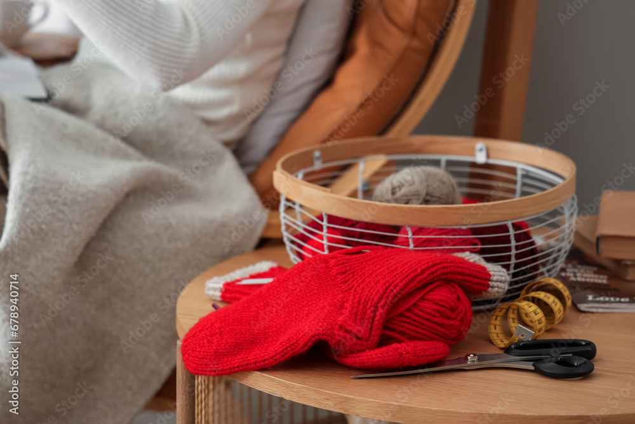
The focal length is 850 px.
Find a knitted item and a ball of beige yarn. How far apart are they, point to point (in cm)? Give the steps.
Knitted item: at (349, 313), depth ~ 64.9 cm
Ball of beige yarn: at (418, 187), depth ~ 78.5 cm
Offset in the image plane ~ 12.2 cm
Depth offset = 78.5 - 64.9 = 13.6 cm
Total distance = sqrt(offset in the image plane**2 + depth offset**2) = sqrt(12.2**2 + 13.6**2) = 18.3 cm
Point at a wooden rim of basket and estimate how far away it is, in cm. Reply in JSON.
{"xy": [423, 212], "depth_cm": 68.6}
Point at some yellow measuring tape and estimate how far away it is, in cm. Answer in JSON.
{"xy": [531, 311], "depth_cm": 69.3}
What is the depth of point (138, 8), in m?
0.855
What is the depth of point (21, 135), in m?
0.843
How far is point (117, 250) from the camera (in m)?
0.879
